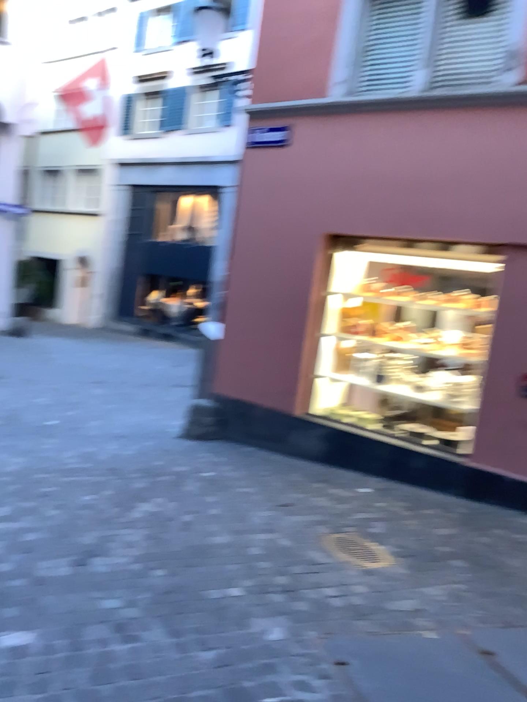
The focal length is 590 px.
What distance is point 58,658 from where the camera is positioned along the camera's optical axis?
216 cm

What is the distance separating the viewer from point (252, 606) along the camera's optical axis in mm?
2695

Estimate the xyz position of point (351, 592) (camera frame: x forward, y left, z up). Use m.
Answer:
(2.95, -0.44, -1.25)

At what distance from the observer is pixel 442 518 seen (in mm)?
4344

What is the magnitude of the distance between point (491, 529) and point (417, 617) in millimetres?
1703

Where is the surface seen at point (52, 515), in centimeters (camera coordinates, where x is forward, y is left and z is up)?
(361, 129, -105)

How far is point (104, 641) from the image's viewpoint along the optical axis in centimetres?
228

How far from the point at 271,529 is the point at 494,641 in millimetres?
1496

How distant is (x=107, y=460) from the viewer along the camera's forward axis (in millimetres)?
4949

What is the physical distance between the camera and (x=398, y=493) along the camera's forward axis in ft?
16.1

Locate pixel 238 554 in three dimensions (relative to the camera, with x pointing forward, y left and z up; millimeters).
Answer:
(3285, 132, -1175)

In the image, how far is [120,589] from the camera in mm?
2721

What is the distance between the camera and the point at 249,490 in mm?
4543

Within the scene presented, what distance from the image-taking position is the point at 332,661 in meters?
2.33
